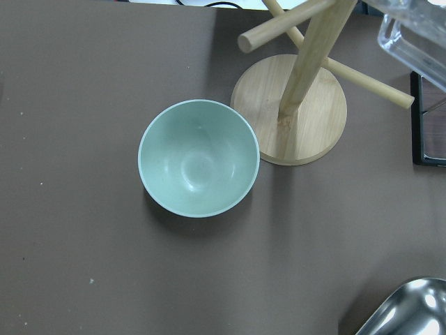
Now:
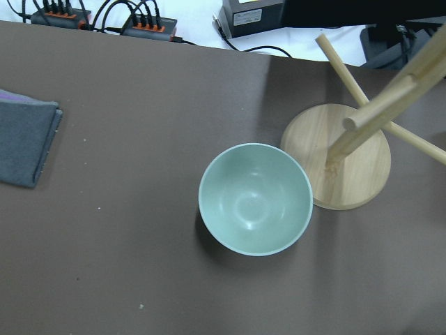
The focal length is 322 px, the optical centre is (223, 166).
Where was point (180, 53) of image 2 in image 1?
[120, 11]
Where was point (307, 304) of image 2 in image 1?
[264, 264]
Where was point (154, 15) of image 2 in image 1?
out of view
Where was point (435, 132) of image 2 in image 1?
[395, 76]
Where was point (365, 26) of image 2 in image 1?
out of view
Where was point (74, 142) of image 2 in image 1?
[11, 116]
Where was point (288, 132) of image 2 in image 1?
[238, 88]
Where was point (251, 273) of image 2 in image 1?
[205, 237]
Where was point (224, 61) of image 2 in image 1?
[166, 17]
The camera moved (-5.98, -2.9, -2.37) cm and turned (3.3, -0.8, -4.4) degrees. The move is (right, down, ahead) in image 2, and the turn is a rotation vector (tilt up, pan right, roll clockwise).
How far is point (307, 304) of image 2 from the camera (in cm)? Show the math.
Match in image 1: (264, 264)
Lens distortion: small
Without the rotation = (264, 264) rotated by (-3.3, 0.8, 4.4) degrees = (261, 288)
Parallax in x = 261 − 307 = -46 px
Pixels from centre = 261 − 223 = 38 px
Depth = (focal length × move right − pixels from centre × move ahead) ÷ parallax = (322 × (-5.98) − 38 × (-2.37)) ÷ (-46) = (-1925.56 − (-90.06)) ÷ (-46) = -1835.5 ÷ (-46) = 39.9 cm
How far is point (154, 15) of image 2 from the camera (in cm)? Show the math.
Match in image 1: out of view, so can't triangulate
Depth ≈ 59.0 cm
